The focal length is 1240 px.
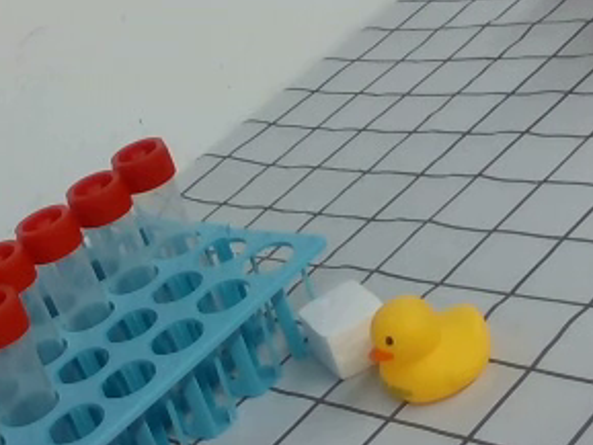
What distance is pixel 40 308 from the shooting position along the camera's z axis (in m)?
0.574

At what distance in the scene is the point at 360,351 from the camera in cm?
56.1

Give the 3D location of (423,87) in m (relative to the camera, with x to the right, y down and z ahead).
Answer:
(0.083, -0.089, 0.846)

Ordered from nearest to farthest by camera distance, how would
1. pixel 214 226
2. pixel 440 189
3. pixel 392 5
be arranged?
pixel 214 226 < pixel 440 189 < pixel 392 5

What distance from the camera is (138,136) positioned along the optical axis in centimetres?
82.2

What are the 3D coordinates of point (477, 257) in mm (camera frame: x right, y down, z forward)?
(88, 18, 627)

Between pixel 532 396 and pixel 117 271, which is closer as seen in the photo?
pixel 532 396

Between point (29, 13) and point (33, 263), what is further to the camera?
point (29, 13)

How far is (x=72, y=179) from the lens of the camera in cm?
78.1

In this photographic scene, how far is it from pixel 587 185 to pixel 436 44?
0.917ft

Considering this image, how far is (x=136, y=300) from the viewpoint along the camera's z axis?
0.587 m

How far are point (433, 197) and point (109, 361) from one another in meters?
0.230

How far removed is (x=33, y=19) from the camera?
74.9 cm

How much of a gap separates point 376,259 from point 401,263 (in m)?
0.017

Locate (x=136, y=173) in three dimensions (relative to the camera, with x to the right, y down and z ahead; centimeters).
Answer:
(-7.6, -2.4, 59.5)

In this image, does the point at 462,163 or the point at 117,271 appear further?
the point at 462,163

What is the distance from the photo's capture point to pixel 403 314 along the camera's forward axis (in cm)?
52.4

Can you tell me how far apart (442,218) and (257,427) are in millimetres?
177

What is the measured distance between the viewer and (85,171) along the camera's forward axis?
78.9cm

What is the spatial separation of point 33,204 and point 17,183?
1.8 centimetres

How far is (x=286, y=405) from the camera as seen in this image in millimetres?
562

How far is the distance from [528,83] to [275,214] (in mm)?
180

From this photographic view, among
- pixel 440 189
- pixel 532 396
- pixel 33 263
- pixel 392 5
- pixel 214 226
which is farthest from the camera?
pixel 392 5
